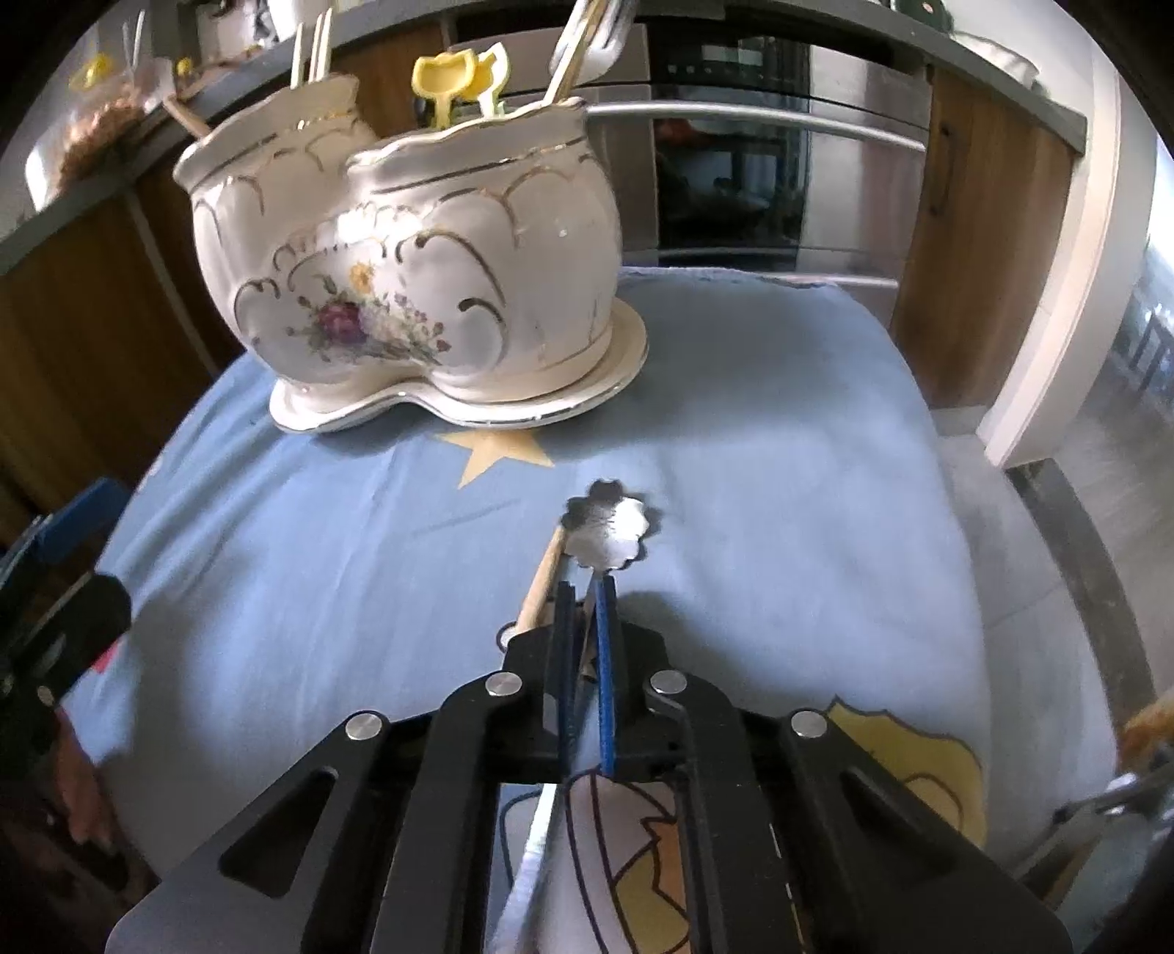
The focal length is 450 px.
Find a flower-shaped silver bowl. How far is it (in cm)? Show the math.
Pixel: (613, 533)
Endpoints: (565, 506), (645, 547)
Size in pixels = √((645 - 565)² + (547 - 506)²) = 90 px
Real size ≈ 3.0 cm
Depth = focal length × real size / size in pixels = 450 × 3.0 / 90 = 15.0 cm
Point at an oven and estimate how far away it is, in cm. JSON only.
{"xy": [771, 147], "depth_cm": 38.3}
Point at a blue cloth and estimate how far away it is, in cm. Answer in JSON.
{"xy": [771, 441], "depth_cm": 16.0}
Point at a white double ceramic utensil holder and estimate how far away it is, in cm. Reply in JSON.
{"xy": [412, 272], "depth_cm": 11.2}
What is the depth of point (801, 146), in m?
0.38
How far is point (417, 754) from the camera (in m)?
0.07
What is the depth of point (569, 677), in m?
0.08
